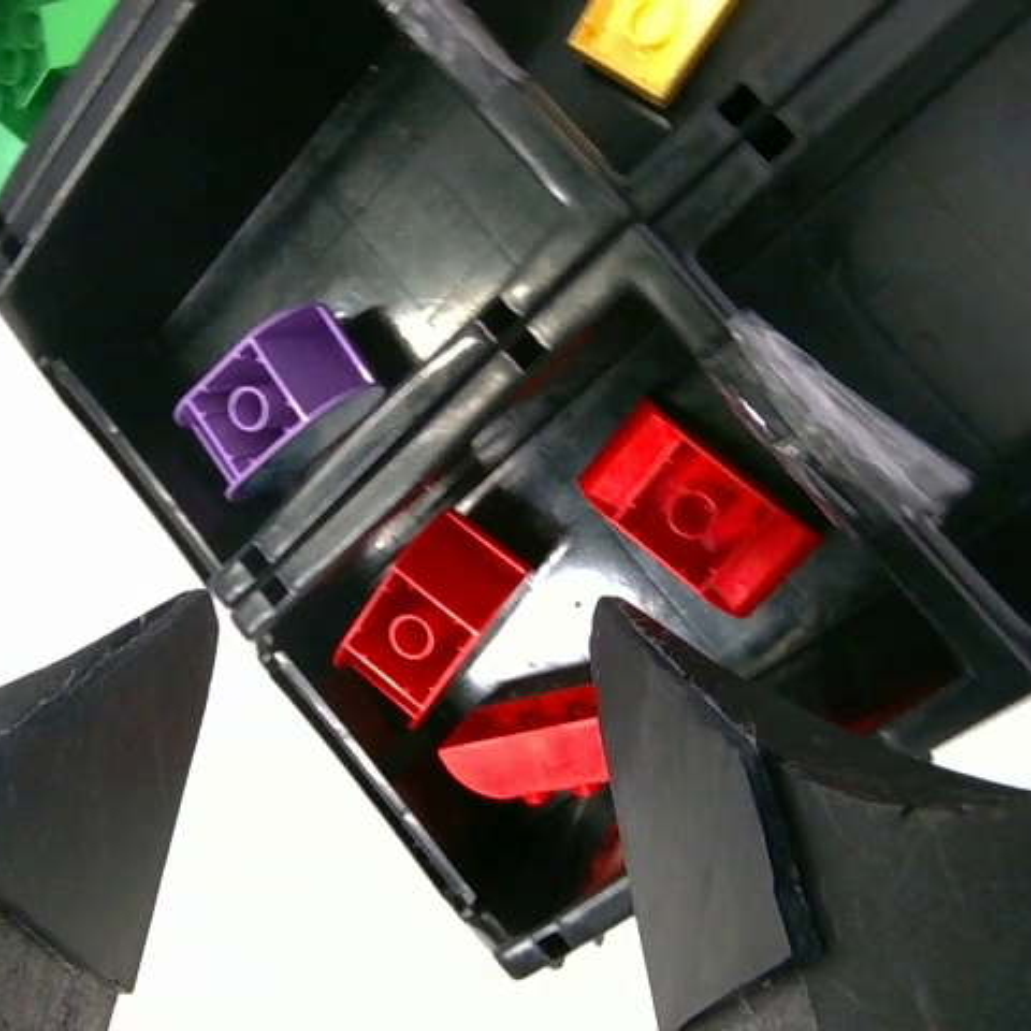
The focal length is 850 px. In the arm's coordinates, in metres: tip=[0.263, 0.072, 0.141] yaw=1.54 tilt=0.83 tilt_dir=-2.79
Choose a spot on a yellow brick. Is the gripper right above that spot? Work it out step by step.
Yellow brick: at (654, 39)
Spot straight below the gripper: (570, 522)
Offset right in the image: about 0.023 m
Offset up in the image: about 0.138 m
Image right, in the arm's axes = (cos(yaw), sin(yaw)) = (cos(1.54), sin(1.54)) = (0.031, 1.000)
Image up, in the arm's axes = (-sin(yaw), cos(yaw)) = (-1.000, 0.031)
Move = offset right * image right + offset up * image up = 0.023 * (0.031, 1.000) + 0.138 * (-1.000, 0.031) = (-0.137, 0.027) m
Goal = tip + move = (0.263, 0.072) + (-0.137, 0.027) = (0.126, 0.099) m
Length of the move = sqrt((-0.137)^2 + 0.027^2) = 0.140 m
Lined up (within 0.02 m)? 0.140 >= 0.02, so no
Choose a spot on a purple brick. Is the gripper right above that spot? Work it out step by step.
Purple brick: at (273, 396)
Spot straight below the gripper: (570, 522)
Offset right in the image: about -0.081 m
Offset up in the image: about 0.040 m
Image right, in the arm's axes = (cos(yaw), sin(yaw)) = (cos(1.54), sin(1.54)) = (0.031, 1.000)
Image up, in the arm's axes = (-sin(yaw), cos(yaw)) = (-1.000, 0.031)
Move = offset right * image right + offset up * image up = -0.081 * (0.031, 1.000) + 0.040 * (-1.000, 0.031) = (-0.043, -0.080) m
Goal = tip + move = (0.263, 0.072) + (-0.043, -0.080) = (0.220, -0.008) m
Length of the move = sqrt((-0.043)^2 + (-0.080)^2) = 0.091 m
Lined up (within 0.02 m)? 0.091 >= 0.02, so no
